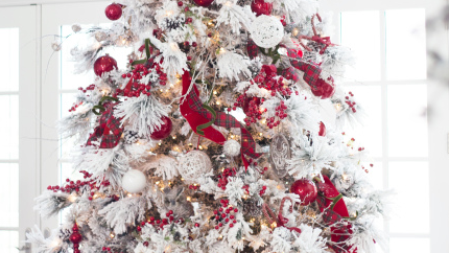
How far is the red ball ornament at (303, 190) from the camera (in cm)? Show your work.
Edge pixels: (295, 180), (315, 200)
Physical span ~ 9.1 cm
Span in the image = sqrt((315 - 295)**2 + (200 - 180)**2) = 28 px
Focal length ~ 820 px
Distance from the camera = focal length * physical span / span in the image = 820 * 9.1 / 28 = 266.5 cm
